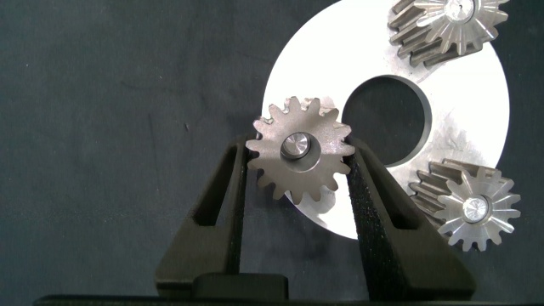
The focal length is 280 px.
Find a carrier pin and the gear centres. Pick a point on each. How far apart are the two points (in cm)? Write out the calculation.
Carrier pin: pixel (299, 145), depth ≈ 12.4 cm
Gear centres: pixel (476, 204), depth ≈ 12.9 cm
Difference across the image ≈ 8.9 cm
Depth difference = 12.9 - 12.4 = 0.5 cm
Total distance = √(difference across the image² + depth difference²) = √(8.9² + 0.5²) = 8.9 cm
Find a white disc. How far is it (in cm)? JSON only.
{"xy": [476, 110], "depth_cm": 15.2}
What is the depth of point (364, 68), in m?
0.148
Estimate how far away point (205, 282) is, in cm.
6.2
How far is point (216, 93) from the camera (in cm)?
15.5
